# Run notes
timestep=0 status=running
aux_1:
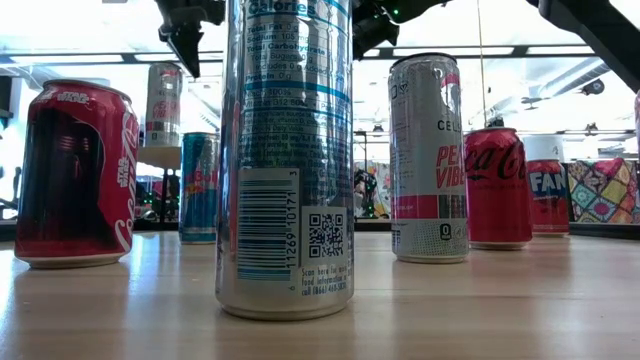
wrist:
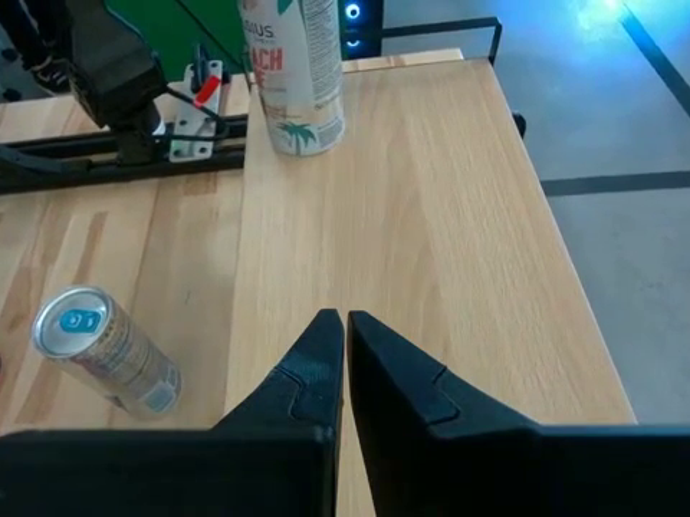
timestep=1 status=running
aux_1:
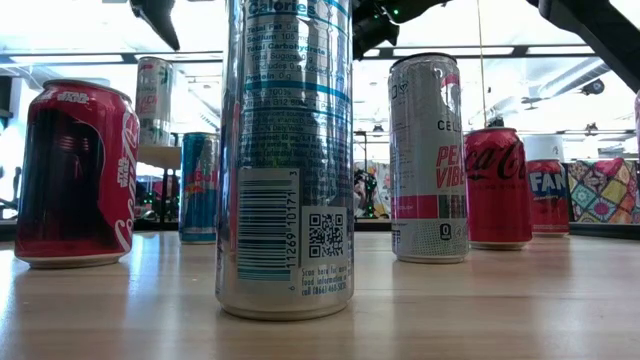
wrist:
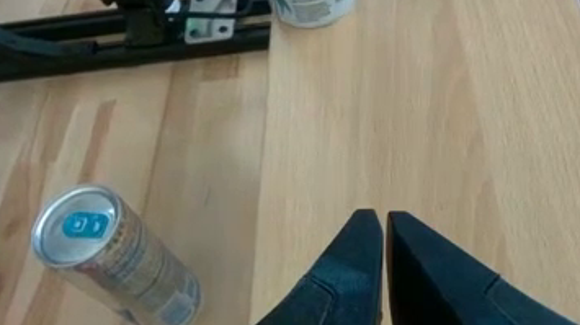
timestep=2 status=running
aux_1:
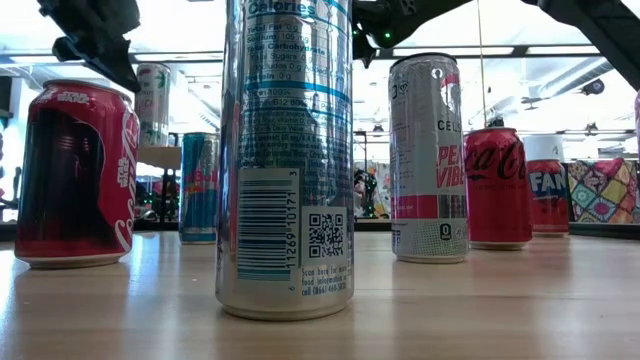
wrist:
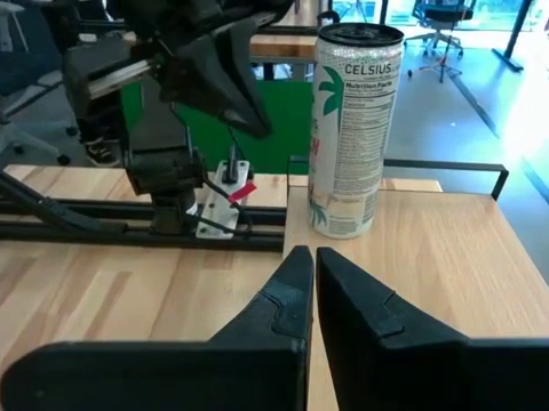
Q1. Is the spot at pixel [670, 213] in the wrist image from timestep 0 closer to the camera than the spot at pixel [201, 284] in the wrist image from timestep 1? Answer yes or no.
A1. no

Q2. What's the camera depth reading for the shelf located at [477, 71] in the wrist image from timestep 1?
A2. 29.7 cm

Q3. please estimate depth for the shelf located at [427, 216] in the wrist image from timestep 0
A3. 30.1 cm

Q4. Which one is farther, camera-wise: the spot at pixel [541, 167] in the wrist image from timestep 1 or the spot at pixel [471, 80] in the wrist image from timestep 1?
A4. the spot at pixel [471, 80] in the wrist image from timestep 1

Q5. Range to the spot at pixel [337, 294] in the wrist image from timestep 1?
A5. 7.0 cm

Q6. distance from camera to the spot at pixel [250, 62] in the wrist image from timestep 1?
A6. 54.8 cm

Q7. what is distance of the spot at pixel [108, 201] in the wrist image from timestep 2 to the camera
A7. 56.6 cm

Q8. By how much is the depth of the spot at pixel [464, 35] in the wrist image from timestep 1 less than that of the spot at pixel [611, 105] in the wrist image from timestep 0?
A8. 147.4 cm

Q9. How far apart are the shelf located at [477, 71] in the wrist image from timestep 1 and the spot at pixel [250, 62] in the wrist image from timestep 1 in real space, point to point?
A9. 29.5 cm

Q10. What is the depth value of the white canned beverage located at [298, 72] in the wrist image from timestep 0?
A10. 28.7 cm

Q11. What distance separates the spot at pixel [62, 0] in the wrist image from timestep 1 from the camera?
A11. 67.2 cm

